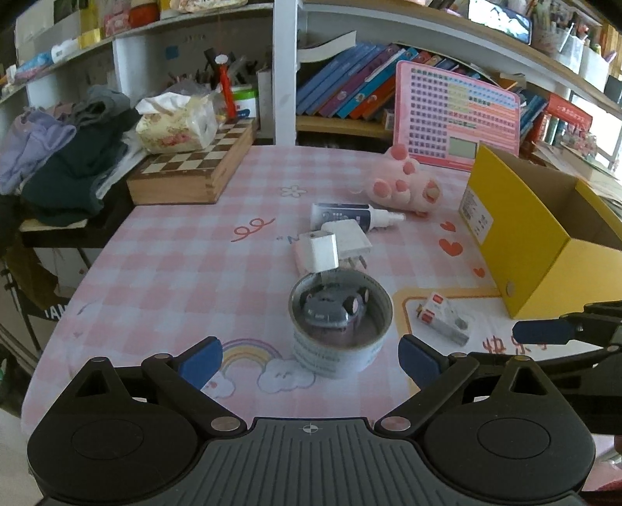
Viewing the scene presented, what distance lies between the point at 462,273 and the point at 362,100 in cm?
44.6

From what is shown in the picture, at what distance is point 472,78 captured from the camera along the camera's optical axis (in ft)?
1.494

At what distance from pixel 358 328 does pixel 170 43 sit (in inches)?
36.14

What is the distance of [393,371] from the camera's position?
0.740 ft

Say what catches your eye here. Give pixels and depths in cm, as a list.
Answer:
- open yellow box [533, 241]: 23.4 cm
- small red-and-white packet [443, 319]: 24.7 cm
- tissue pack [177, 123]: 36.4 cm
- pink board [459, 117]: 49.1 cm
- spray bottle [354, 216]: 33.3 cm
- white charger [346, 239]: 30.2 cm

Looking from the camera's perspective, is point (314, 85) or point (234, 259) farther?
point (314, 85)

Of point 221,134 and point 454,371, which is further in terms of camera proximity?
point 221,134

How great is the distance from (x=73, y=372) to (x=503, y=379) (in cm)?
31.8

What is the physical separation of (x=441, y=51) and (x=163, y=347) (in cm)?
86.8

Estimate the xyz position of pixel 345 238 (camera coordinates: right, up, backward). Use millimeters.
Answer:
(35, 32, -303)

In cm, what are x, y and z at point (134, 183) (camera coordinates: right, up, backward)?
(-26.5, 12.8, -36.2)

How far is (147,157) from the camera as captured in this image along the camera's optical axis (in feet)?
1.352

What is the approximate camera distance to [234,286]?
0.285 metres

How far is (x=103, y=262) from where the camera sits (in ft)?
0.981

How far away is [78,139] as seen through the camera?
359 mm

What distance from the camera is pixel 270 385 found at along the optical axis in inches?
8.42

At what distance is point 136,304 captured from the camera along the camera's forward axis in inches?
10.20
